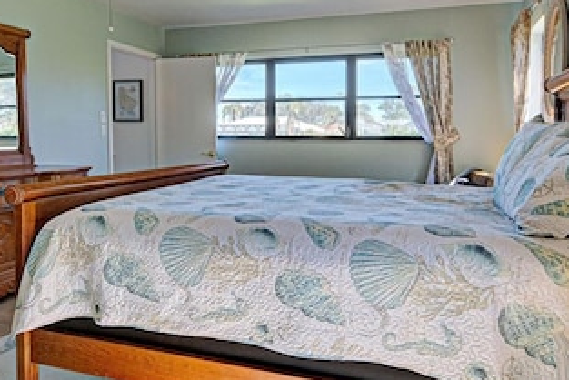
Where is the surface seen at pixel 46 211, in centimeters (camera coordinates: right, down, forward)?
(-97, 9, 200)

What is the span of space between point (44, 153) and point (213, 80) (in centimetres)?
204

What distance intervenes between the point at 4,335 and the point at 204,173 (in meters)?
1.53

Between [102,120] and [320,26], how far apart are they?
247 cm

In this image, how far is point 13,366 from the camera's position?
2.44m

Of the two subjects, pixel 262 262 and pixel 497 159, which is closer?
pixel 262 262

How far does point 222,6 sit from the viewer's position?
16.2ft

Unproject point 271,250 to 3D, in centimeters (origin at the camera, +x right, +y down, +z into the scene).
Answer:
(-4, 19, 163)

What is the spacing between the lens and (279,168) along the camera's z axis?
18.3ft

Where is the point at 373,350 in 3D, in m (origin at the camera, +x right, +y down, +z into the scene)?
(0.26, 0.47, 1.49)

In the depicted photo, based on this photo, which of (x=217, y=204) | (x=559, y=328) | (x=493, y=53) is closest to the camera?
(x=559, y=328)

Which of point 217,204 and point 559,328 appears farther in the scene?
point 217,204

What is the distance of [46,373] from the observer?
241cm

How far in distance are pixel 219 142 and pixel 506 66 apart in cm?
307

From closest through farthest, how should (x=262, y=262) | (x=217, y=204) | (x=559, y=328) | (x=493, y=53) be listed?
(x=559, y=328) < (x=262, y=262) < (x=217, y=204) < (x=493, y=53)

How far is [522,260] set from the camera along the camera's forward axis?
140 centimetres

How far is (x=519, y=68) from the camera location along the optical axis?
4.26 metres

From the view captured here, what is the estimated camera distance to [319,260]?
5.13 ft

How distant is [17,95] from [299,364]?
3334 mm

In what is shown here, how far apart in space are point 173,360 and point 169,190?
1005 mm

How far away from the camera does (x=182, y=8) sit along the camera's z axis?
5008mm

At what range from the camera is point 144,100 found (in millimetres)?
5642
